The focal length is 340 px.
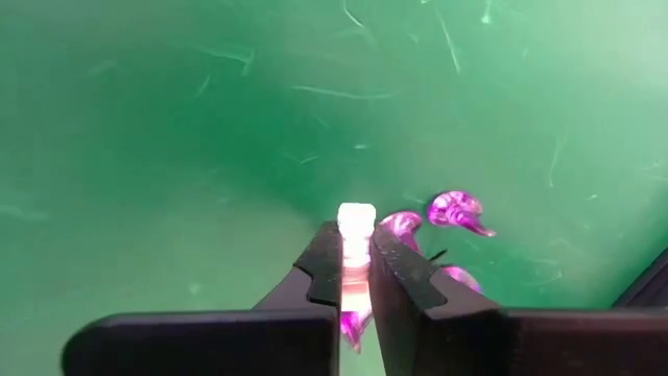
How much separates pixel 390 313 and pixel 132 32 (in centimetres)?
9.9

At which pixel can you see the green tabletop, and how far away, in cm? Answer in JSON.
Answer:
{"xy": [209, 156], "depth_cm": 10.9}

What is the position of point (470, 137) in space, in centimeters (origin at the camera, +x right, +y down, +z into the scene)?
(5.3, -1.9, 13.0)

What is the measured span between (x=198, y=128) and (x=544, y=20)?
126 mm

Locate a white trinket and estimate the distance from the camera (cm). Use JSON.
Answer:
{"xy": [355, 221], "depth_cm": 10.7}

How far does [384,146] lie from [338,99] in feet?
0.079

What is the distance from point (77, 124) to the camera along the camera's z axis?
96 millimetres

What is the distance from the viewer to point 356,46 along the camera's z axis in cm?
10.8

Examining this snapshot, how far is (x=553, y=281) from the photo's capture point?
171 mm

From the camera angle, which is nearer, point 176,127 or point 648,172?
point 176,127

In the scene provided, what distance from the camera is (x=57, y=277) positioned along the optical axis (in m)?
0.110

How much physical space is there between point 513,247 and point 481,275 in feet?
0.063

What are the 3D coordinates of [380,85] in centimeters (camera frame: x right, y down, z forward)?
(1.6, -3.4, 11.4)

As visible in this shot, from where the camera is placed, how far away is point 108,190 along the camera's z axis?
0.104 meters

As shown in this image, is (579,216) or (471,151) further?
(579,216)

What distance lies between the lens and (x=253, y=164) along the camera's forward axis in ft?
0.372

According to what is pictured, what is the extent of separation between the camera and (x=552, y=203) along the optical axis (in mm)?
152

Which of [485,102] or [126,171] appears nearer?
[126,171]

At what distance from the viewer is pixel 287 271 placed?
0.130 meters
